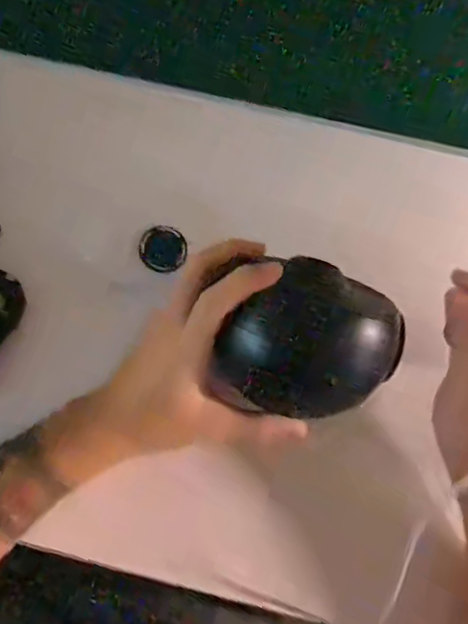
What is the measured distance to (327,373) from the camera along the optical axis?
1.031 ft

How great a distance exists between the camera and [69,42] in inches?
24.46

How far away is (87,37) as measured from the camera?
629 millimetres

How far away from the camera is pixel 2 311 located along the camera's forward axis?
0.37 meters

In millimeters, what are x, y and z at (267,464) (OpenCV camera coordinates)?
(18, 93, 342)

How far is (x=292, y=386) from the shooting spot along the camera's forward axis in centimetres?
31.6

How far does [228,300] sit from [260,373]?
0.05m

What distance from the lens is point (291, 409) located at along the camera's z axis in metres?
0.32

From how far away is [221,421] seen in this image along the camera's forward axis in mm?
322

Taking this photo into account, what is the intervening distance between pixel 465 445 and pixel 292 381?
9.7 cm

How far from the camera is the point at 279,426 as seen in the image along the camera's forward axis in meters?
0.32

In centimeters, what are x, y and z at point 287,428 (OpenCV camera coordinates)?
(2.9, 6.7, 32.5)

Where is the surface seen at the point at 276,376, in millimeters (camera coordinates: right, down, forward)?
(22, 36, 313)

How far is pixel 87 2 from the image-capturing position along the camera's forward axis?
0.61 metres
